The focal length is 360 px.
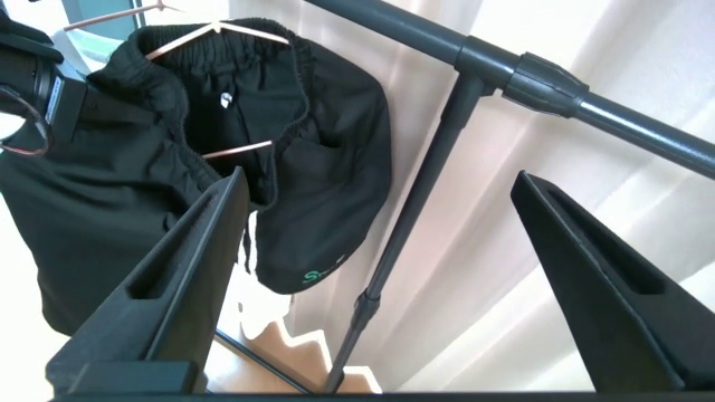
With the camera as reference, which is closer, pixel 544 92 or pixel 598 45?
pixel 544 92

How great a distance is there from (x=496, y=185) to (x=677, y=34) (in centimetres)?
27.4

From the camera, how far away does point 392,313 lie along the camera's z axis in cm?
97.3

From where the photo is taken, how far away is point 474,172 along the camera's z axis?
567 millimetres

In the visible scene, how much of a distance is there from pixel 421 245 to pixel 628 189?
37.6 cm

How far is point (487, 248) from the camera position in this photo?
2.173ft

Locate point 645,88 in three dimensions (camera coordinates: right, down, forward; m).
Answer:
(0.315, -0.120, 0.387)

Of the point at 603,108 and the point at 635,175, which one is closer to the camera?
the point at 603,108

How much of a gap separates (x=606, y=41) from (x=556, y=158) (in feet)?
0.506

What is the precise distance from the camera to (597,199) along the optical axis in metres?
0.488

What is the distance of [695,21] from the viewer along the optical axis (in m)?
0.336

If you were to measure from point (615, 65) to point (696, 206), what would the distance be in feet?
0.682

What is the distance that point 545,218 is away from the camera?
127 mm

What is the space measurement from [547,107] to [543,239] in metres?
0.145

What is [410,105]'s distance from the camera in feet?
1.746

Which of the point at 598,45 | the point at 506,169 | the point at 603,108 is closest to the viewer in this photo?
the point at 603,108

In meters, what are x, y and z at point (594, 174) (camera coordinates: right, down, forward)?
(0.317, -0.032, 0.471)

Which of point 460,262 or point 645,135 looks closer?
point 645,135

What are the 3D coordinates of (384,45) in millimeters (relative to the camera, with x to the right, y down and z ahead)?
(41, -210, 491)

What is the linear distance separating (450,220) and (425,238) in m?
0.085

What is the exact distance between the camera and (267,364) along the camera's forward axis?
3.759 ft

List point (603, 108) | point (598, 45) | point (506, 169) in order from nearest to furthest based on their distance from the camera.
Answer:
point (603, 108)
point (598, 45)
point (506, 169)

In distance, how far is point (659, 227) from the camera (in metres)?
0.467
